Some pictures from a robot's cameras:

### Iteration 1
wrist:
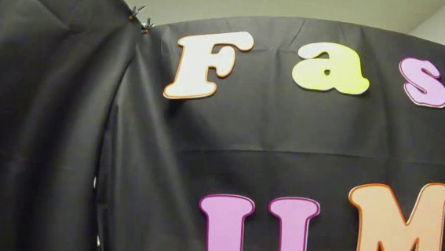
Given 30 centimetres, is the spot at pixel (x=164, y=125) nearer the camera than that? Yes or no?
No.

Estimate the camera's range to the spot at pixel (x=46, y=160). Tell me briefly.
Depth: 47.5 centimetres.

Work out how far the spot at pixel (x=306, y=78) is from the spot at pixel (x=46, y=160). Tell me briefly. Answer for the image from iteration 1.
approx 72.5 centimetres


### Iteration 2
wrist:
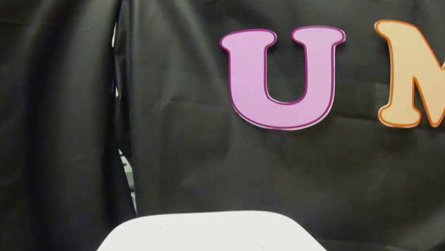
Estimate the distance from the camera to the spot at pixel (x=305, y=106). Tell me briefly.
About 55.1 centimetres.

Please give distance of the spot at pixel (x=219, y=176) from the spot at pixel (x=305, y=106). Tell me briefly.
28.3 centimetres

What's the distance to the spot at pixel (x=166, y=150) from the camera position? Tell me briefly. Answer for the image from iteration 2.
Close to 63.2 centimetres.

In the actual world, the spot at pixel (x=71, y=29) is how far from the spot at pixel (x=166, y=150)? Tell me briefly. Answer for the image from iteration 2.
45.4 centimetres or so.

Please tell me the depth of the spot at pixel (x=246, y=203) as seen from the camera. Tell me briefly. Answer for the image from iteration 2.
Looks like 59.7 centimetres.

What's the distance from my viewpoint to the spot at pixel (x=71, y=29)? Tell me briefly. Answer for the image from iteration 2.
Depth: 51.0 centimetres.

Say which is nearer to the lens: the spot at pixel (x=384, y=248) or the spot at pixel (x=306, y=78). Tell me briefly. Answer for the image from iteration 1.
Looks like the spot at pixel (x=384, y=248).

